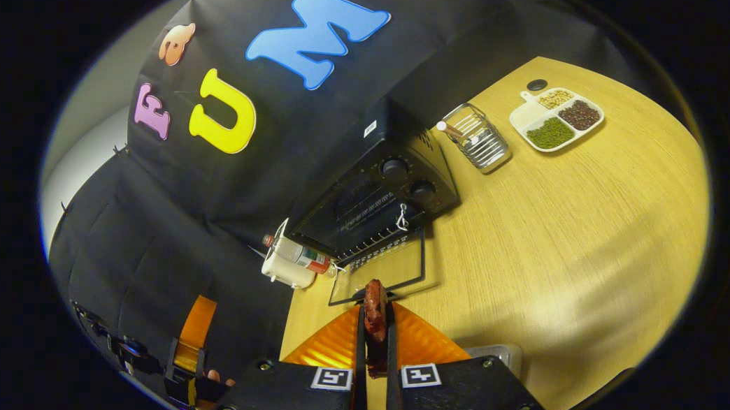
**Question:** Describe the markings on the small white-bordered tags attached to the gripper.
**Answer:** They have black-and-white square patterns that look like printed markers.

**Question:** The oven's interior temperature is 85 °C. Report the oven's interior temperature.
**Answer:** 85 °C

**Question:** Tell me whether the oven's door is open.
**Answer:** Yes, it is open.

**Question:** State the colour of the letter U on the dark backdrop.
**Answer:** The letter U is yellow.

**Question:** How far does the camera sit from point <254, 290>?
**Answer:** about 113.2 centimetres

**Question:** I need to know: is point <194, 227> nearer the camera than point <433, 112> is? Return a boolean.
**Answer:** false

